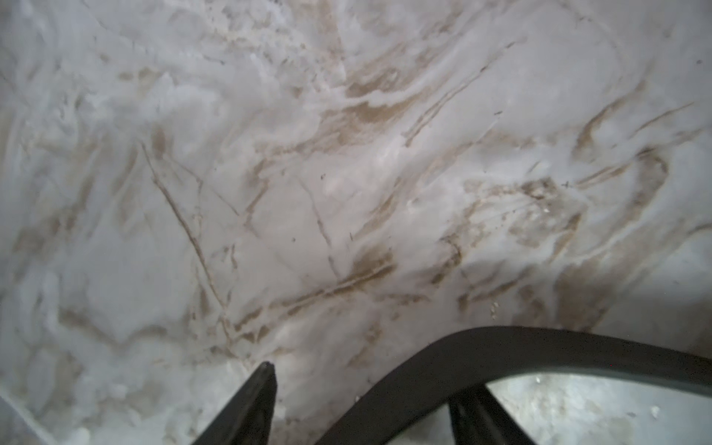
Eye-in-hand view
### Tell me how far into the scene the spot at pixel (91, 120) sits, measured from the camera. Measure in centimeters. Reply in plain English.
Somewhere near 13.5 cm.

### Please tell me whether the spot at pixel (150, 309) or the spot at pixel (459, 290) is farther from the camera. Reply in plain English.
The spot at pixel (150, 309).

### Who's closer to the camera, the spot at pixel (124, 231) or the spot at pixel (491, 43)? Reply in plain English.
Should be the spot at pixel (491, 43).

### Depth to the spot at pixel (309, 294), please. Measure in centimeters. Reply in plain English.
It's about 10.8 cm away.

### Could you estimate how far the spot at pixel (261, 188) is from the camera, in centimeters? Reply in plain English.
It's about 11.4 cm away.

